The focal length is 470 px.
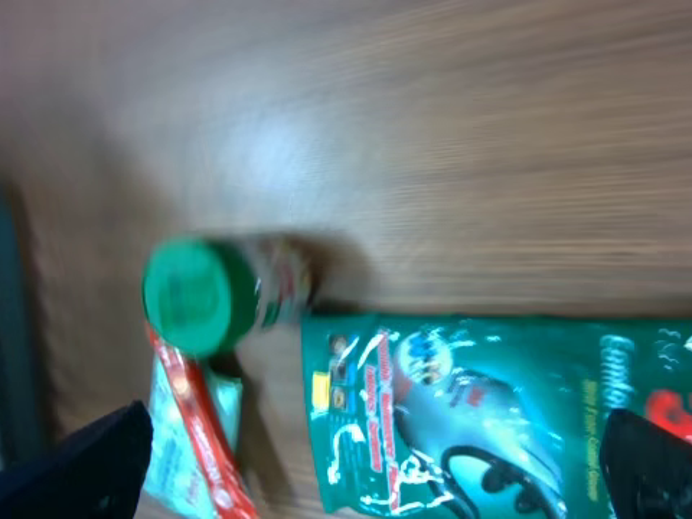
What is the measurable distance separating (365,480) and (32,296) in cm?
37.0

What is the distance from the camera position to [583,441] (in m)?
0.238

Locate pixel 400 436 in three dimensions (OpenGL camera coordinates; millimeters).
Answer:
(33, -107, -283)

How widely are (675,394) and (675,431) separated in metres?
0.019

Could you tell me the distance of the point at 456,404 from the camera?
26.7cm

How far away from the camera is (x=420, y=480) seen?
0.279 m

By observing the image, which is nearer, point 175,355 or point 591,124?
point 591,124

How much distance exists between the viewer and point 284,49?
312mm

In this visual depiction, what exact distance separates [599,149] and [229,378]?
0.279 metres

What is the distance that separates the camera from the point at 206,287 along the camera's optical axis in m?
0.252

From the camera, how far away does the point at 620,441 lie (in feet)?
0.278

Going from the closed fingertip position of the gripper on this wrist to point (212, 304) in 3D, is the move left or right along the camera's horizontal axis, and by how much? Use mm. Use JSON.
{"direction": "left", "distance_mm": 76}

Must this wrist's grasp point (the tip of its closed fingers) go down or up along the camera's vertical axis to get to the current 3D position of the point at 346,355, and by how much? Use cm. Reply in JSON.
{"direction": "down", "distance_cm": 2.6}

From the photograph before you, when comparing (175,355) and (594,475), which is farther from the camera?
(175,355)

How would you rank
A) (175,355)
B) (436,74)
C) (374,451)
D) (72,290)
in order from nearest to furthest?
(436,74)
(374,451)
(175,355)
(72,290)

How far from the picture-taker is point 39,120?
1.424 feet

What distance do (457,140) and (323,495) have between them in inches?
9.71

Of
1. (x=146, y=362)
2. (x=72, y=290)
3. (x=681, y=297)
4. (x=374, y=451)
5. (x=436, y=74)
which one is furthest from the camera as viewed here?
(x=72, y=290)

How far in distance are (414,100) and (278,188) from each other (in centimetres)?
11.0

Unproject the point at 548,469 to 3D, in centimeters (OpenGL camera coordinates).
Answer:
(11.1, -11.4, -24.7)

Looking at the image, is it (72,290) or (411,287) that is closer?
(411,287)

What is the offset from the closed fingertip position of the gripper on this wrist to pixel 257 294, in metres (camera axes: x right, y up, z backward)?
(-0.054, 0.015, -0.165)

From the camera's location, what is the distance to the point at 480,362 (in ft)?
0.854

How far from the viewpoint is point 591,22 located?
0.229 metres

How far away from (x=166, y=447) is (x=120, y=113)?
265 millimetres

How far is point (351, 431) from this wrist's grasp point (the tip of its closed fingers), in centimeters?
21.7

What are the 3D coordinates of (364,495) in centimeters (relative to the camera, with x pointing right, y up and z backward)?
(1.2, -15.2, -30.0)
